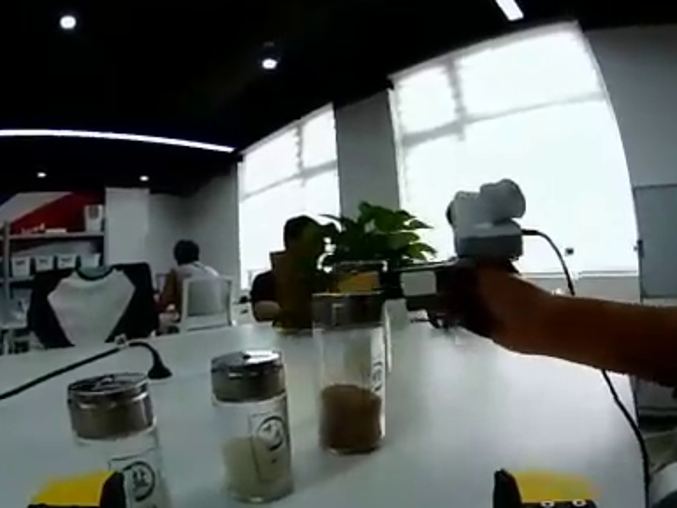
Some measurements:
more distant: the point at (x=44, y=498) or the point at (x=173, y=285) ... point at (x=173, y=285)
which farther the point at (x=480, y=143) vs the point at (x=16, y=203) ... point at (x=16, y=203)
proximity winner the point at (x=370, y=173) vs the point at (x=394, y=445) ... point at (x=394, y=445)
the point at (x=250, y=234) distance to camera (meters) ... 4.26
